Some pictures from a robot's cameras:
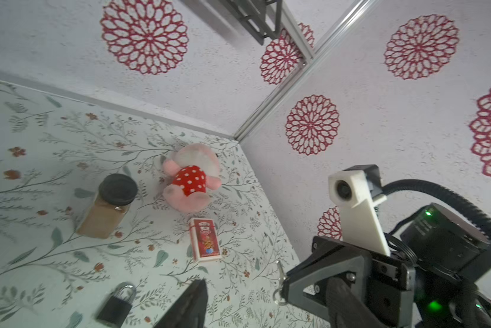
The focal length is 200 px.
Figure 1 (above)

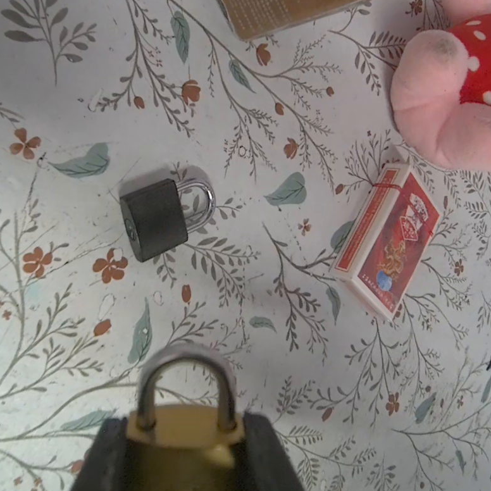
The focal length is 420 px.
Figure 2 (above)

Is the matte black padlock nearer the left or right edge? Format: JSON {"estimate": "left"}
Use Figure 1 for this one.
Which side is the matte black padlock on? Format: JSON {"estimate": "left"}
